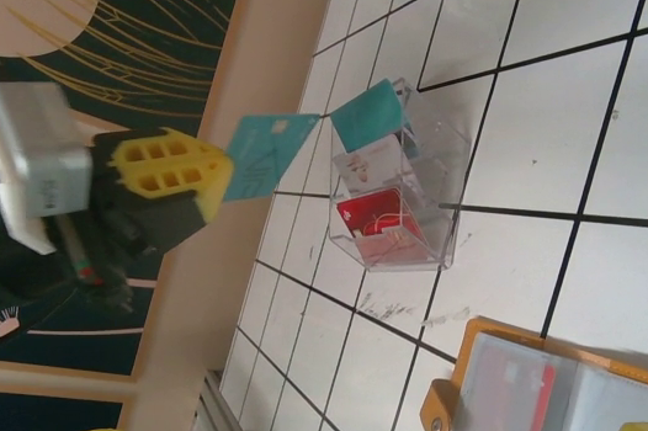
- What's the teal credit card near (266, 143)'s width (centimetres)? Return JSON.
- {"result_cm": 6.5}
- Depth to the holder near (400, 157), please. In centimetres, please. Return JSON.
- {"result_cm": 32.8}
